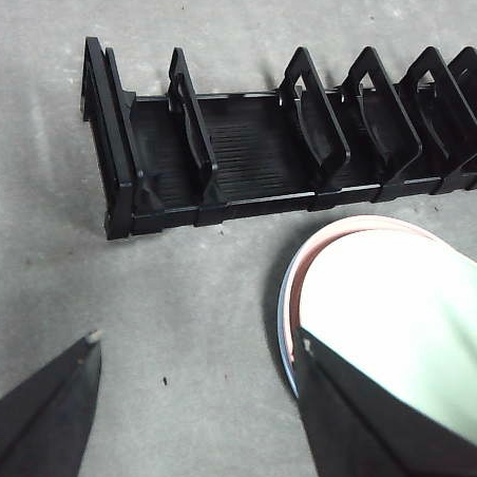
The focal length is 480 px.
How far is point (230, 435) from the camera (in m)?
0.321
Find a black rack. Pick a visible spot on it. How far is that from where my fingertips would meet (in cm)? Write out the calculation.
Where the fingertips would meet: at (201, 344), depth ≈ 12.3 cm
Black rack: at (186, 157), depth ≈ 39.3 cm
Ahead = object depth − fingertip depth = 39.3 − 12.3 = 27.0 cm
Right of the fingertips ≈ -1.1 cm
Down from the fingertips ≈ -8.9 cm
Distance = √(ahead² + right² + down²) = √(27.0² + (-1.1)² + (-8.9)²) = 28.5 cm
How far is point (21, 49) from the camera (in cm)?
40.6
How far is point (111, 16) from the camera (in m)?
0.448
